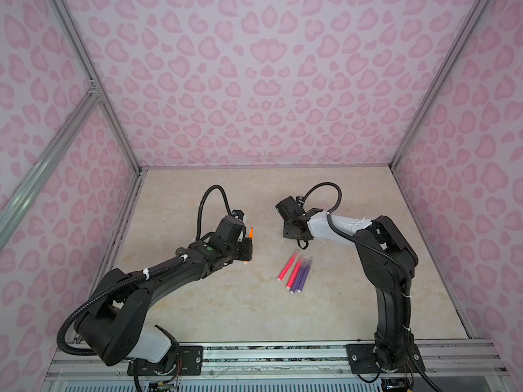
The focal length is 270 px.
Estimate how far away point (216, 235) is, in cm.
68.8
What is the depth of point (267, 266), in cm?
92.6
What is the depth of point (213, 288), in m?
0.883
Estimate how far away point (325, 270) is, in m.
0.927
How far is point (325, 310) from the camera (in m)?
0.842
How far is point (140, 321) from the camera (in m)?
0.450
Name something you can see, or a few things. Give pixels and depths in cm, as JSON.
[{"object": "aluminium base rail", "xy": [354, 360], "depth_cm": 74.6}]
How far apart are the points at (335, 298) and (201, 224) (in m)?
0.504
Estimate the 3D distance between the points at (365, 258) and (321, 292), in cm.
37.1
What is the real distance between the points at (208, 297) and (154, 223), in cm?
37.1
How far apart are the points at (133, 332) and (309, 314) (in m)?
0.558
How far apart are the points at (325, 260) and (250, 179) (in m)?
0.472
